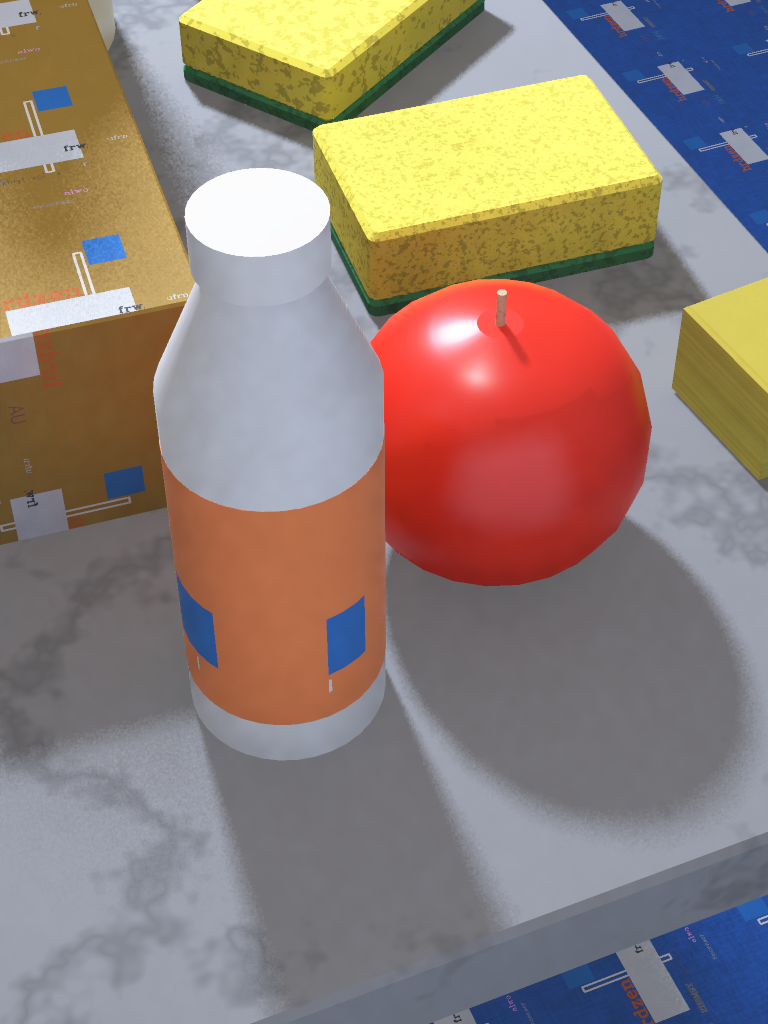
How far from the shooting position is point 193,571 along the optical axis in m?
0.44

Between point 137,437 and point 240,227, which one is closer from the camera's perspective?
point 240,227

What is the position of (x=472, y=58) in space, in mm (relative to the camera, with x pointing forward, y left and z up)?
(701, -33, 172)

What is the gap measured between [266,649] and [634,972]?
43.76 inches

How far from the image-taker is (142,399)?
50.5cm

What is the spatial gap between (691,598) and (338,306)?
0.16 metres

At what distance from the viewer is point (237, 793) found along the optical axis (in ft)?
1.54

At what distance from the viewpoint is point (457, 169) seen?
0.60 metres

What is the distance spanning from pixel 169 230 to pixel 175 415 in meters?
0.12

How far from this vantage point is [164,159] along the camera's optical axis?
65.7cm

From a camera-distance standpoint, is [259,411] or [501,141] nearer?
[259,411]

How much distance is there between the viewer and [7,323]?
1.577ft

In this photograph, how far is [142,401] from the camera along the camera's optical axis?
506mm

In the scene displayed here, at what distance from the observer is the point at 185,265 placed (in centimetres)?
49.7

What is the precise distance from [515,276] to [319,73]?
11.0cm

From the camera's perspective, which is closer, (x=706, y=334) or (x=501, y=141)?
(x=706, y=334)

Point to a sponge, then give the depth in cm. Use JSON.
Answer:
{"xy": [485, 191], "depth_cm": 58.8}

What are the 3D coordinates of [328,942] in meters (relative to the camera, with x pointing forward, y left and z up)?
(0.439, 0.013, -0.102)
